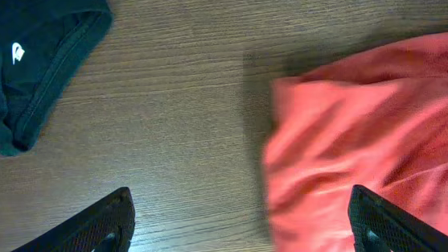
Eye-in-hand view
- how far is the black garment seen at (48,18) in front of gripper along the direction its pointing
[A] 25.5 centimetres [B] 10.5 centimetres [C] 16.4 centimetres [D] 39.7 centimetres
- C
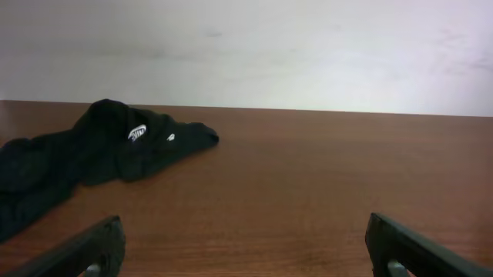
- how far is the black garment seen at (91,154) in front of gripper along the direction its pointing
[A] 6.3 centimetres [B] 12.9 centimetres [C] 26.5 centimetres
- C
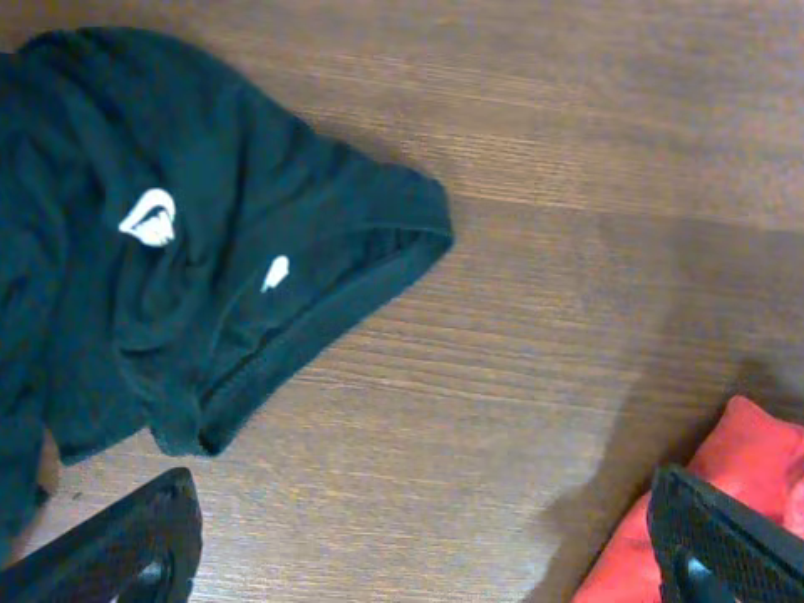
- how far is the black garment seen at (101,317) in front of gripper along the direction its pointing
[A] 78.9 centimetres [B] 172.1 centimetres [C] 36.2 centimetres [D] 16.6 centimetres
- D
